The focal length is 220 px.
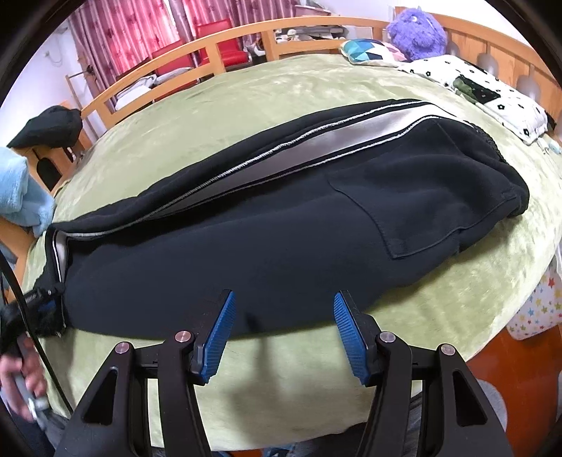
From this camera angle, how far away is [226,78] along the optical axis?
0.722 metres

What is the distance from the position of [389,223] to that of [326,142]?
0.121m

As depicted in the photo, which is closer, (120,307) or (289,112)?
(120,307)

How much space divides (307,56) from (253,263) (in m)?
1.124

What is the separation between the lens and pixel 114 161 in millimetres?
495

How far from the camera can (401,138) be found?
0.739 feet

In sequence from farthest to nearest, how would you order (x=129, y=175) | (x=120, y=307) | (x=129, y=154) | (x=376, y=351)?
(x=129, y=154) > (x=129, y=175) > (x=120, y=307) > (x=376, y=351)

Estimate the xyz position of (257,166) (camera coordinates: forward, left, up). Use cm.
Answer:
(22.0, 3.0, 7.8)

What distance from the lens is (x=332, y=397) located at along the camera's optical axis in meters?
0.125

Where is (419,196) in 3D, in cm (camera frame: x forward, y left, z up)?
(16.8, -12.3, 4.0)

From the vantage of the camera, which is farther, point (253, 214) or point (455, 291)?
point (253, 214)

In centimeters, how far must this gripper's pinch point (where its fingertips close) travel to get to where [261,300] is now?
3.4

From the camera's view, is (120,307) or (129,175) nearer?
(120,307)

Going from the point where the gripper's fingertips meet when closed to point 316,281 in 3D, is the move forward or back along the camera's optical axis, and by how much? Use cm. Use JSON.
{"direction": "forward", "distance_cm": 2.3}

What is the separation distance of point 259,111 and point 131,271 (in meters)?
0.421

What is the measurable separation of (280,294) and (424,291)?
12.3 cm

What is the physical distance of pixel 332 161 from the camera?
238 mm

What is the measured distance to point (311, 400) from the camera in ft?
0.415

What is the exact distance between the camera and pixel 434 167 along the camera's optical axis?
0.589 feet

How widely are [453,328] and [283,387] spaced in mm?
149

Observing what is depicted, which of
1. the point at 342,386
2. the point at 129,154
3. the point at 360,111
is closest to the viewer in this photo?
the point at 342,386

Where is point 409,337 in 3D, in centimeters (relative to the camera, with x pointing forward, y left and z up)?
(13.8, -9.8, -7.7)

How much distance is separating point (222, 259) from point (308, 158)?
146 millimetres

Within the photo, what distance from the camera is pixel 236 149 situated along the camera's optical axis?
208 millimetres

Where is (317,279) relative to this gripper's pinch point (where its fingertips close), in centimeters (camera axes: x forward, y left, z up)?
(2.3, -2.2, 0.8)

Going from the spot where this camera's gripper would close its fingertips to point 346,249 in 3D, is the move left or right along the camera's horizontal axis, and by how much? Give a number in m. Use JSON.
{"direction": "right", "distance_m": 0.044}

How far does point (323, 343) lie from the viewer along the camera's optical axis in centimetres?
15.1
